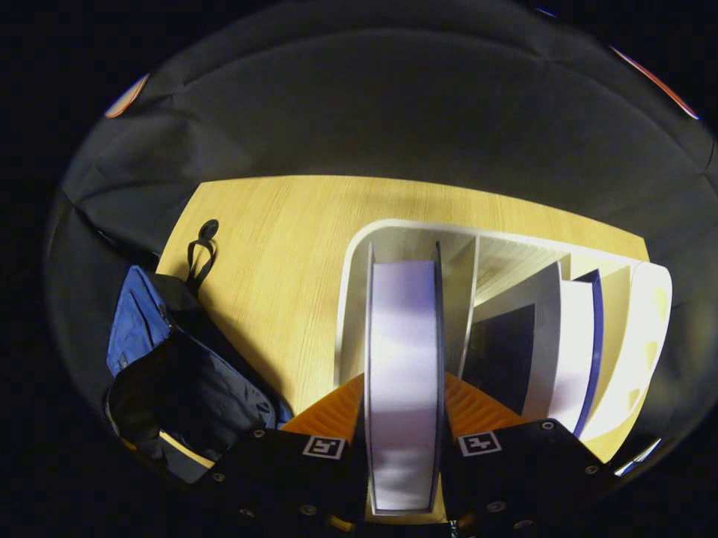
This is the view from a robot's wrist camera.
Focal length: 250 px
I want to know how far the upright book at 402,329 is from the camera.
approx. 10.9 centimetres

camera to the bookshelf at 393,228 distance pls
approx. 16.0 centimetres

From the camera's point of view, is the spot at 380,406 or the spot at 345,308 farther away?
the spot at 345,308

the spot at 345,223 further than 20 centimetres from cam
yep

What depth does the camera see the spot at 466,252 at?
approx. 17.2 centimetres

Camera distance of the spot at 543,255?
approx. 15.7 centimetres

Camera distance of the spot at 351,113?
approx. 22.8 centimetres

